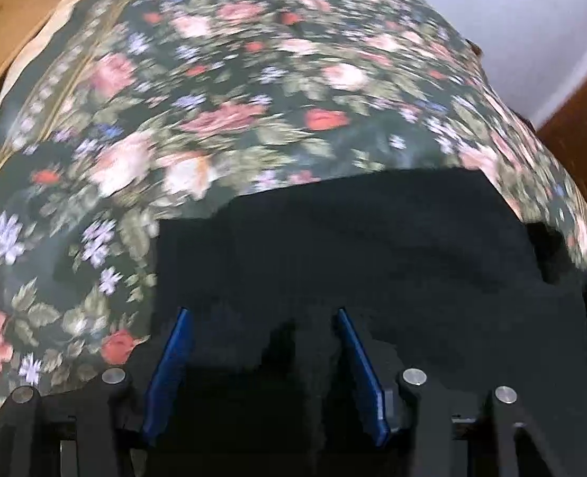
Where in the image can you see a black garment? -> 367,261
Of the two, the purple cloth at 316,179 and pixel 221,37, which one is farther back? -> Not in the image.
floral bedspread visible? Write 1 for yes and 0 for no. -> 1
